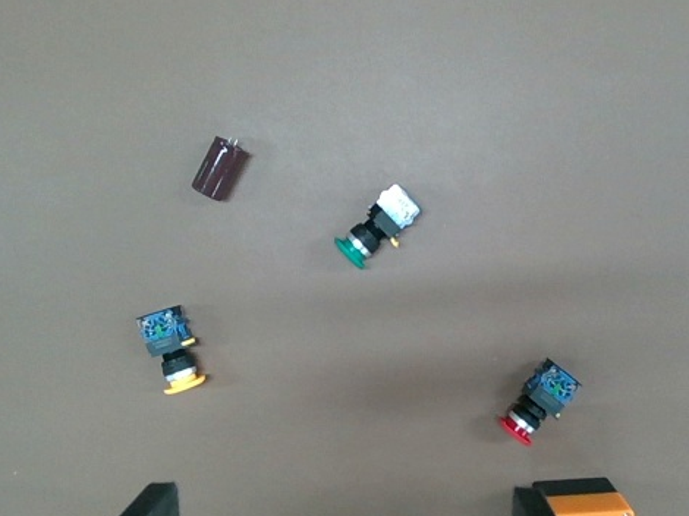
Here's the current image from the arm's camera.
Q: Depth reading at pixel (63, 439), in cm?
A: 58.4 centimetres or so.
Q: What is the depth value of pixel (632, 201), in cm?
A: Approximately 50.1 centimetres.
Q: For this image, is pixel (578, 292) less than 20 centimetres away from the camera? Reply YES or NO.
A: NO.
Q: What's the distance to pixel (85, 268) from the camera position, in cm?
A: 56.3 centimetres or so.
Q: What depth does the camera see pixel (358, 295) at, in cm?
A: Somewhere near 53.7 centimetres.
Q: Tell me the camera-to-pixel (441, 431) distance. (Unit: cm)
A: Roughly 54.1 centimetres.
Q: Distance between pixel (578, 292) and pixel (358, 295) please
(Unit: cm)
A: Somewhere around 20.6 centimetres.
